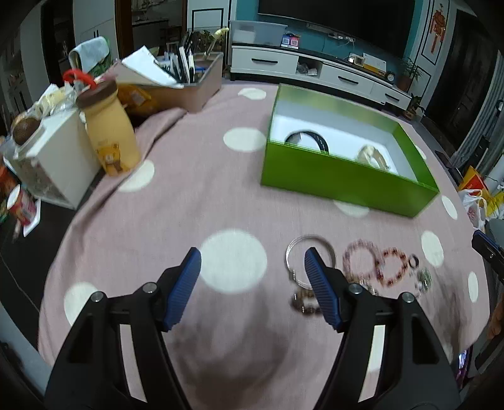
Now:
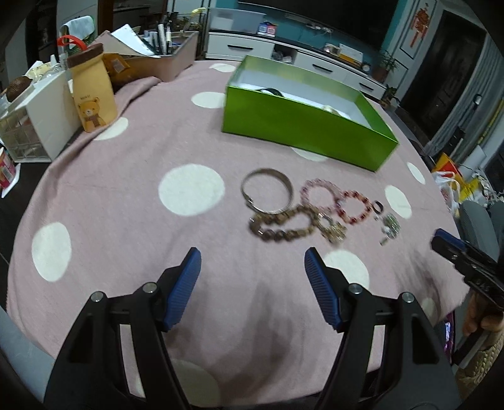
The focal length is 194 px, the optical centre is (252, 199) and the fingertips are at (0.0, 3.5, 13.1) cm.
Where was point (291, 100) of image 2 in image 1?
[334, 157]
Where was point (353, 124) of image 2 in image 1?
[399, 179]
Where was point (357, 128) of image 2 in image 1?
[402, 182]
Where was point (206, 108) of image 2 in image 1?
[240, 151]
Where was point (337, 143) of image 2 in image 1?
[379, 195]
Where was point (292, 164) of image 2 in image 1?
[334, 223]
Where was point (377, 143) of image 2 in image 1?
[419, 195]
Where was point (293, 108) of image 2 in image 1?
[339, 166]
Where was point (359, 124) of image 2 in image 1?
[405, 178]
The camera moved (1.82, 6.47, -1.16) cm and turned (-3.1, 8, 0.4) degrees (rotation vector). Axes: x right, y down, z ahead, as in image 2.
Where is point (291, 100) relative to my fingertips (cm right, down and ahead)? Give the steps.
Match in image 1: (334, 157)
Lens distortion: too large to triangulate
Estimated depth ~ 21.3 cm
Right of the camera ~ 4.8 cm
Down from the camera ~ -12.2 cm
Offset = (right, down, depth) - fingertips = (4.8, -12.2, 21.3) - (0.0, 3.5, 13.1) = (4.8, -15.7, 8.2) cm
Between the fingers? no
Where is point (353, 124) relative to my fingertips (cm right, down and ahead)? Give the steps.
Match in image 1: (399, 179)
Lens distortion: too large to triangulate
Estimated depth ~ 22.5 cm
Right of the camera ~ 13.9 cm
Down from the camera ~ -10.3 cm
Offset = (right, down, depth) - fingertips = (13.9, -10.3, 22.5) - (0.0, 3.5, 13.1) = (13.9, -13.8, 9.4) cm
Between the fingers? no
